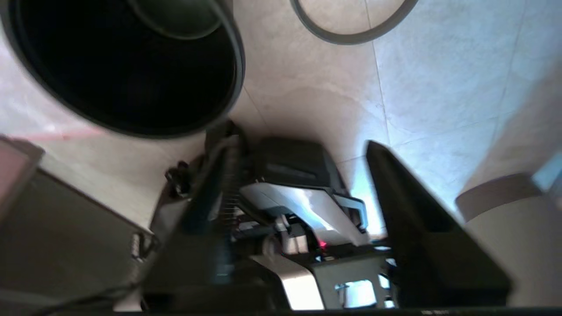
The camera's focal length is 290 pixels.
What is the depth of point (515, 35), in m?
0.625
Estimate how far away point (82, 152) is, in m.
0.807
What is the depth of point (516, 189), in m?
0.972
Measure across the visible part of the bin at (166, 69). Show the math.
True size ~ 26.1 cm
Edges: (26, 69), (244, 69)
Size in the image = 244 - 26 = 218 px
